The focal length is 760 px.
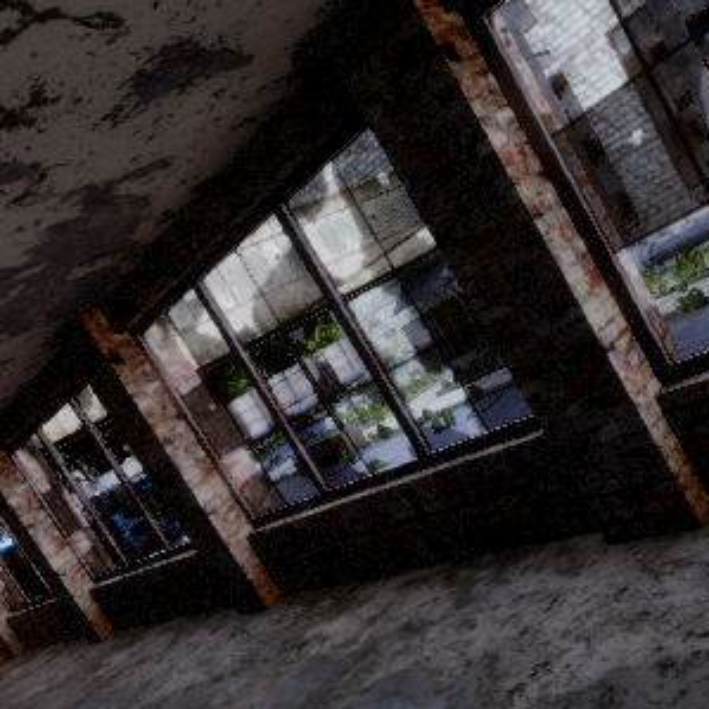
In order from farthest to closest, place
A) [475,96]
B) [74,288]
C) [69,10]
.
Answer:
[74,288] > [475,96] > [69,10]

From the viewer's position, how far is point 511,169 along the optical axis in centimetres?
377

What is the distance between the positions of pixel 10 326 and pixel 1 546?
2053 cm

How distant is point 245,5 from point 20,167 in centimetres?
127

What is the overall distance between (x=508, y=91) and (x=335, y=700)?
351 cm

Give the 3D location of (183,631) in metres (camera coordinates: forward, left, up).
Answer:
(8.21, 1.82, -3.05)

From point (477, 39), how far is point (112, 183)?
2.17 m

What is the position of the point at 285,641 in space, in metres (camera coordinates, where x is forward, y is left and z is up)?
(5.91, 0.52, -2.29)

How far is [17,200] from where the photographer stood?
4.04 m

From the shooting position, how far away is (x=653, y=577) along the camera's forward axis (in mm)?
3570

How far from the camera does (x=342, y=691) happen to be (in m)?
4.40

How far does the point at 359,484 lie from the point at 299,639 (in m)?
1.27

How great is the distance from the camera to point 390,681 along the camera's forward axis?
416cm

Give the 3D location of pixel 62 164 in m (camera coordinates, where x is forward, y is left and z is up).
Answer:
(3.93, 1.40, 0.90)

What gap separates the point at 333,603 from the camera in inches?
242

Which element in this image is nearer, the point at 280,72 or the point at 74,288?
the point at 280,72

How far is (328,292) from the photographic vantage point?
17.5 feet

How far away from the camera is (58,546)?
34.6ft

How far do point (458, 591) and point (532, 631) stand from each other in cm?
111

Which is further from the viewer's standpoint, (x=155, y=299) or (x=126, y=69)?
(x=155, y=299)

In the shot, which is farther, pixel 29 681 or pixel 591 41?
pixel 591 41

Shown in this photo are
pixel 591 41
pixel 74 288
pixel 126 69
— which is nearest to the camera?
pixel 126 69

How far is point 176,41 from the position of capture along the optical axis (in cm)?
339
